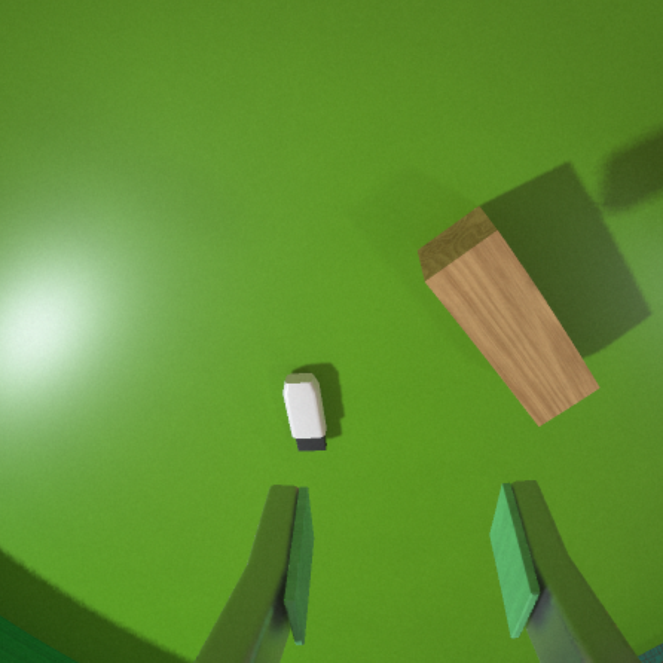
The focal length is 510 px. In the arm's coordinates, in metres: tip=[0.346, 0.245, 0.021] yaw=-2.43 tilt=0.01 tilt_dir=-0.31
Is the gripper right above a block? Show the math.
Block: pixel (506, 315)
Spot straight below the gripper: (391, 325)
Error right in the picture ≈ 0.044 m
Error up in the picture ≈ 0.022 m
Picture right, in the arm's axes = (cos(yaw), sin(yaw)) = (cos(-2.43), sin(-2.43)) = (-0.757, -0.653)
Picture up, in the arm's axes = (-sin(yaw), cos(yaw)) = (0.653, -0.757)
Move = error right × picture right + error up × picture up = 0.044 × (-0.757, -0.653) + 0.022 × (0.653, -0.757) = (-0.019, -0.045) m
Goal = tip + move = (0.346, 0.245) + (-0.019, -0.045) = (0.327, 0.200) m
Distance to move = √((-0.019)² + (-0.045)²) = 0.049 m
Lined up (within 0.02 m)? 0.049 ≥ 0.02, so no
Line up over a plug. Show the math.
Plug: pixel (305, 411)
Spot straight below the gripper: (391, 325)
Error right in the picture ≈ -0.042 m
Error up in the picture ≈ -0.042 m
Picture right, in the arm's axes = (cos(yaw), sin(yaw)) = (cos(-2.43), sin(-2.43)) = (-0.757, -0.653)
Picture up, in the arm's axes = (-sin(yaw), cos(yaw)) = (0.653, -0.757)
Move = error right × picture right + error up × picture up = -0.042 × (-0.757, -0.653) + (-0.042) × (0.653, -0.757) = (0.004, 0.059) m
Goal = tip + move = (0.346, 0.245) + (0.004, 0.059) = (0.350, 0.304) m
Distance to move = √(0.004² + 0.059²) = 0.059 m
Lined up already (within 0.02 m)? 0.059 ≥ 0.02, so no
